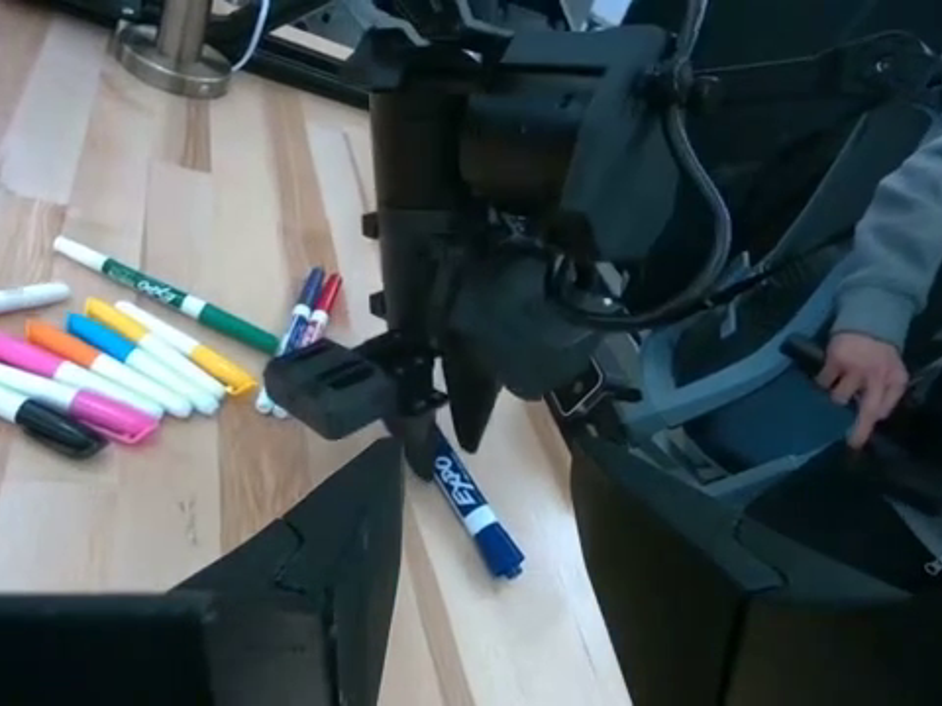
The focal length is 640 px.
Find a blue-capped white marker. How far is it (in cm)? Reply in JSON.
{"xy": [503, 557], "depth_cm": 32.5}
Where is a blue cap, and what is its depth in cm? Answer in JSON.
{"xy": [89, 330], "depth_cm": 31.7}
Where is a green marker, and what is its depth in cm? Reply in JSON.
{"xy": [224, 322], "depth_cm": 36.6}
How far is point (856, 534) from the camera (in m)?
0.704
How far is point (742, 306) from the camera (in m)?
1.092
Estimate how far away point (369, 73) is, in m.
0.253
